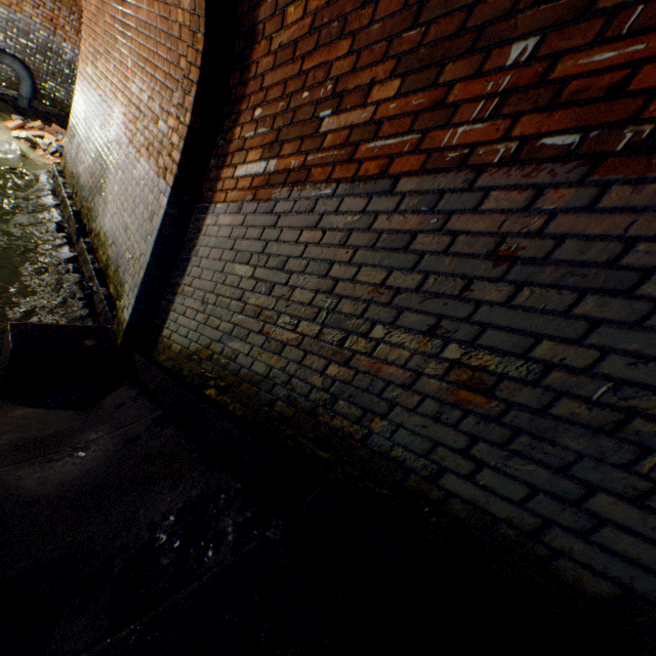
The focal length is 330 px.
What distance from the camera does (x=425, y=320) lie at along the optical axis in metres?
1.37

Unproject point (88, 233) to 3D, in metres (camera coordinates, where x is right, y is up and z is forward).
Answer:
(-3.41, 1.35, 4.68)

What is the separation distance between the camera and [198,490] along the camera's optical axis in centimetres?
180

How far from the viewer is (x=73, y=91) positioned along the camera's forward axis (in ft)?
29.2

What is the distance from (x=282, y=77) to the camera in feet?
6.29

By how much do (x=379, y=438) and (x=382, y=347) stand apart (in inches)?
16.1

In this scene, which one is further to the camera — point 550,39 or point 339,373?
point 339,373

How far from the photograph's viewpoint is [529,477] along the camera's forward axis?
3.64ft

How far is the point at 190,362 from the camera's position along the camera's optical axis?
263 cm

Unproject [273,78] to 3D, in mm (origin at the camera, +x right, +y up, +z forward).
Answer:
(-329, 1498, 1969)

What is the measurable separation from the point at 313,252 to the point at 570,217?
114 centimetres

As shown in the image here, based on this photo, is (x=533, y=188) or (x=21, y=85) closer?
(x=533, y=188)

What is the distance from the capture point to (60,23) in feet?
26.3

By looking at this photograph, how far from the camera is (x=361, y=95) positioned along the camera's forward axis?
1.58 metres

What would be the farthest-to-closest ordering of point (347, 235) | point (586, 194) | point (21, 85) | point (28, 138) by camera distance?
1. point (21, 85)
2. point (28, 138)
3. point (347, 235)
4. point (586, 194)

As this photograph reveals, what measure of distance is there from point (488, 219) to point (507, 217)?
0.06m

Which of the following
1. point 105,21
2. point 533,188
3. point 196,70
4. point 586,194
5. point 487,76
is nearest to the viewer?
point 586,194

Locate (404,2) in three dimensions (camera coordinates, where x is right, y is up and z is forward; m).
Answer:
(0.32, 1.38, 1.39)

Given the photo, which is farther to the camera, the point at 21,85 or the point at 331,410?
the point at 21,85

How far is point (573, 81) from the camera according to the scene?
105 cm

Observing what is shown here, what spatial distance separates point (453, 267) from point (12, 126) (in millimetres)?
9717

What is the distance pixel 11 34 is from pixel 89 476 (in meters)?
11.3

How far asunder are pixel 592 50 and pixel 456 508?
63.2 inches
